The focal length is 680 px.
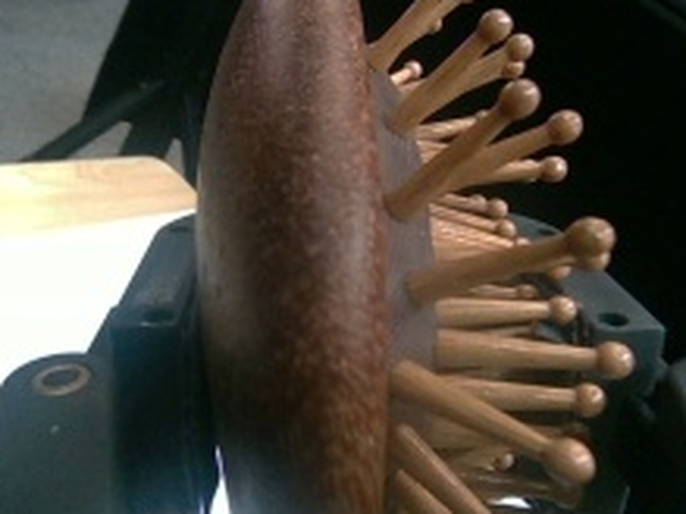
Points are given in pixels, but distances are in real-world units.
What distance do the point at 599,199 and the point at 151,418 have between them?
113.4 cm

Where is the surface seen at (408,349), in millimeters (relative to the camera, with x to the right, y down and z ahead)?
(8, 11, 84)

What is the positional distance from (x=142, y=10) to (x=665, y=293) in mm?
1131

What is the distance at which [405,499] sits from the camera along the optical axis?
0.079 metres

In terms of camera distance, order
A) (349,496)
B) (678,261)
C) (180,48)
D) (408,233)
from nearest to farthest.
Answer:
(349,496), (408,233), (678,261), (180,48)

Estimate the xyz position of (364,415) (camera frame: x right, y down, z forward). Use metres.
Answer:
(0.002, 0.016, 0.070)

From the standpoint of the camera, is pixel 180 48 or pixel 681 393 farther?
pixel 180 48

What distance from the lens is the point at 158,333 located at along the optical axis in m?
0.078

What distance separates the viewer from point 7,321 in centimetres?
38.7

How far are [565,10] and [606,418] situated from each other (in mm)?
1148

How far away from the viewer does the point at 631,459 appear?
0.083m

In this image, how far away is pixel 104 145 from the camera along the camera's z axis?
166.8 centimetres

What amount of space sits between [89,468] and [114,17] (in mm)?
2586

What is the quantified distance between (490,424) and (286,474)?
0.95 inches

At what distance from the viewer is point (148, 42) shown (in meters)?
1.438

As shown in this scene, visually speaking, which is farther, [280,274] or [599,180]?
[599,180]

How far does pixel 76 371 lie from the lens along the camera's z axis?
74 mm

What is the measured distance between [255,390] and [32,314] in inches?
14.80

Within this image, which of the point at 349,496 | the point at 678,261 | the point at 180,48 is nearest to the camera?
the point at 349,496

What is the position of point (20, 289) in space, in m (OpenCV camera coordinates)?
(-0.202, 0.021, 0.411)

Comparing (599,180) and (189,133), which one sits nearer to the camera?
(599,180)

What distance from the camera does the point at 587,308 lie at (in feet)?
0.294

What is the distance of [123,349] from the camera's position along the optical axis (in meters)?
0.077
